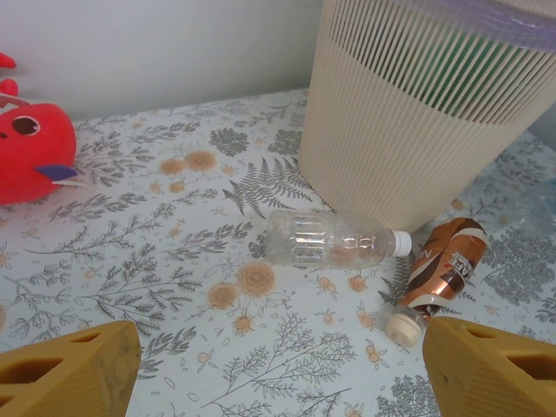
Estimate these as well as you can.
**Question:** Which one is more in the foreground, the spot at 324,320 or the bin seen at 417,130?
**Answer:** the bin seen at 417,130

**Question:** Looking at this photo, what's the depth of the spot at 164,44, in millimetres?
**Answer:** approx. 516 millimetres

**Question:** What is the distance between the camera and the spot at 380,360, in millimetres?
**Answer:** approx. 344 millimetres

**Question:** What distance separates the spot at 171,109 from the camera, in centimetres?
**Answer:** approx. 54.2 centimetres

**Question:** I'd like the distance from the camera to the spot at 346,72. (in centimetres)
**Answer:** approx. 33.1 centimetres

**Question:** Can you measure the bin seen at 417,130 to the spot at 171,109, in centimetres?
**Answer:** approx. 38.7 centimetres

